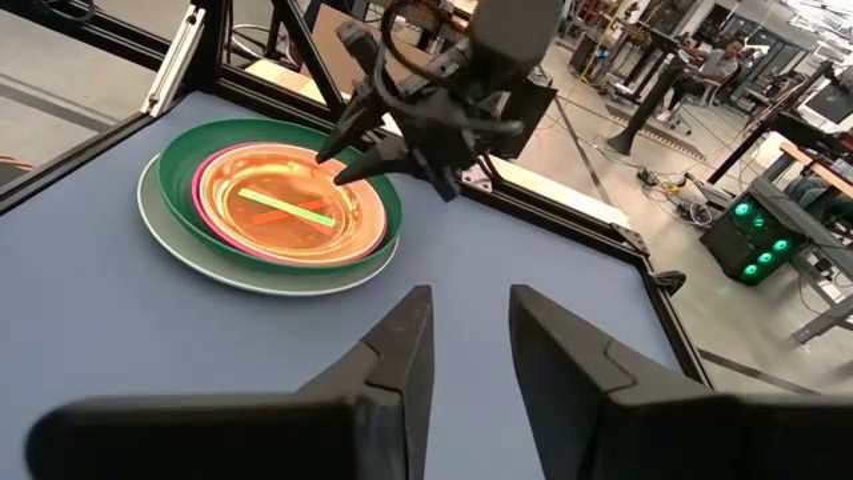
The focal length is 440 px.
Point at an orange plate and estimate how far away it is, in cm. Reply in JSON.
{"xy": [268, 168], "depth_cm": 46.9}
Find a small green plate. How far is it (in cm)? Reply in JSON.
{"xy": [211, 138], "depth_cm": 47.0}
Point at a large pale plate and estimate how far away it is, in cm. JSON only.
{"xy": [237, 275], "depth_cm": 37.2}
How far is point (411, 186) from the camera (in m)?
0.618
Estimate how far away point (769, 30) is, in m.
3.947
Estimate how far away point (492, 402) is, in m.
0.392
